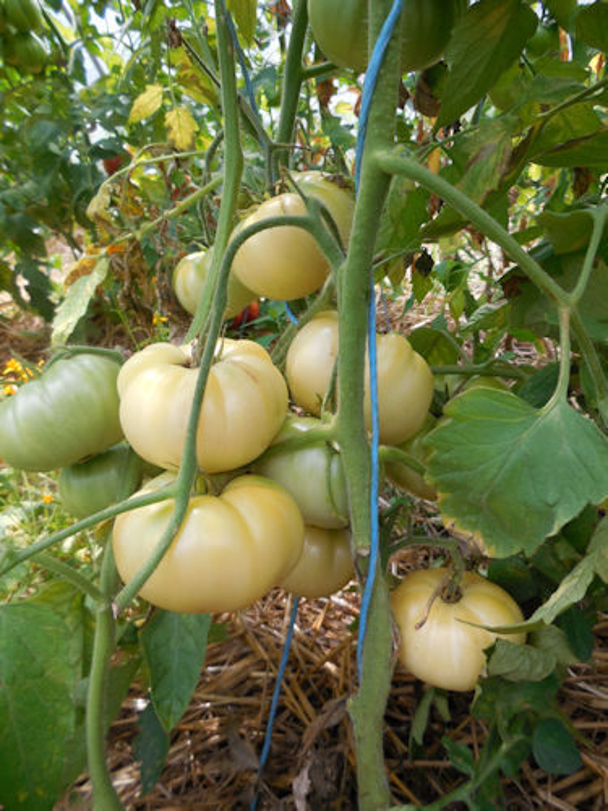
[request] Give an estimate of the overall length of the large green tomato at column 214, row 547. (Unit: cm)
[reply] around 9.2 cm
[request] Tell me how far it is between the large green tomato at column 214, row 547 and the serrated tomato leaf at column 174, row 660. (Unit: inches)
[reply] About 4.1 in.
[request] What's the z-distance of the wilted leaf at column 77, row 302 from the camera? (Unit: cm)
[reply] Roughly 52.8 cm.
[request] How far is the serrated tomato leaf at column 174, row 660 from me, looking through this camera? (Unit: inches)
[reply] Looks like 17.9 in.
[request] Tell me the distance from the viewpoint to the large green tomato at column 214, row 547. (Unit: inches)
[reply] 15.3 in from the camera.
